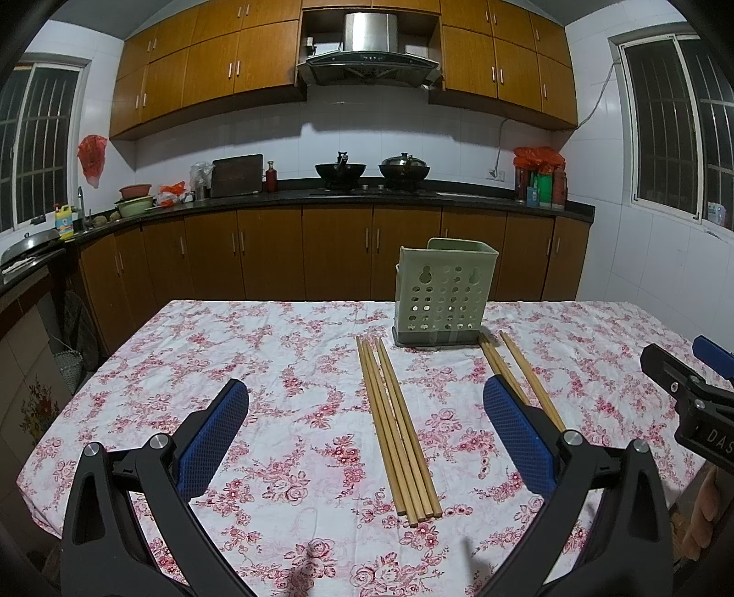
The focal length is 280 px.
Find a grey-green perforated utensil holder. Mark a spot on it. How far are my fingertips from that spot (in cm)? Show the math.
Where the fingertips would meet: pixel (365, 372), depth ≈ 13.1 cm
Grey-green perforated utensil holder: pixel (444, 280), depth ≈ 36.4 cm
Ahead = object depth - fingertip depth = 36.4 - 13.1 = 23.3 cm
Right of the fingertips ≈ 10.4 cm
Down from the fingertips ≈ -5.8 cm
Distance = sqrt(ahead^2 + right^2 + down^2) = sqrt(23.3^2 + 10.4^2 + (-5.8)^2) = 26.2 cm
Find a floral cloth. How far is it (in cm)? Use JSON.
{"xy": [297, 509], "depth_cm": 17.4}
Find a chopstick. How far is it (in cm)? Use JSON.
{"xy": [544, 398], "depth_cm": 28.2}
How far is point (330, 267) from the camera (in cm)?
158.1
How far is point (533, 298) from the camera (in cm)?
171.4
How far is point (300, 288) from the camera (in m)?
1.625
